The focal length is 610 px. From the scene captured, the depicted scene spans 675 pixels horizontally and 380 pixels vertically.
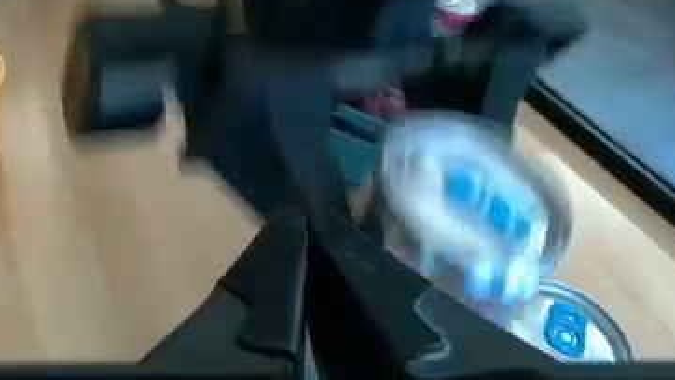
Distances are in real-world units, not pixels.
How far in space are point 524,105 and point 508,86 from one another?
0.428 metres

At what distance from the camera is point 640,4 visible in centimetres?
289.1

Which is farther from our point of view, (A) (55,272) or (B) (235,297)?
(A) (55,272)

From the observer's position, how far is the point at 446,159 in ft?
0.638

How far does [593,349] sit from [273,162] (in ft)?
0.521

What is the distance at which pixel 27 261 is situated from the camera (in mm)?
370

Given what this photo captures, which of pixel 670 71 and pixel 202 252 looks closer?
pixel 202 252

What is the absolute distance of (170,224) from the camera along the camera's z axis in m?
0.418

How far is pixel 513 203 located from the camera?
0.189 meters

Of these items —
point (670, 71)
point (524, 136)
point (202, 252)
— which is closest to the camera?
point (202, 252)

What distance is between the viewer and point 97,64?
0.159 meters

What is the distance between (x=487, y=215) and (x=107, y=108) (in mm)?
115

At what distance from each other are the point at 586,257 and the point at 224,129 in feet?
1.271

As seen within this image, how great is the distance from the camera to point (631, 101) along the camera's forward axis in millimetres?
2296

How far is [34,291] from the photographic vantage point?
0.358m

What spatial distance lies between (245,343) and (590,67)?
2581mm

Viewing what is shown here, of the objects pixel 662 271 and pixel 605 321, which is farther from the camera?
pixel 662 271

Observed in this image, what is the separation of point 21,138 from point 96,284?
0.148 metres

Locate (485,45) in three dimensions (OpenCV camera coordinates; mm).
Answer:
(49, -48, 207)

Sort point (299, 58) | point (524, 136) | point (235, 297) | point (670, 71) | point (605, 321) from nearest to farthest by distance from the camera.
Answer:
point (235, 297) < point (299, 58) < point (605, 321) < point (524, 136) < point (670, 71)

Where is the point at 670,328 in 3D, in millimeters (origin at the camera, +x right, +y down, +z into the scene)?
(225, 93, 461)

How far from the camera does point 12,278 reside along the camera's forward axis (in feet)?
1.179

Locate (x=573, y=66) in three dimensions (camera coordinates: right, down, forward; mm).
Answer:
(878, -473, 2396)
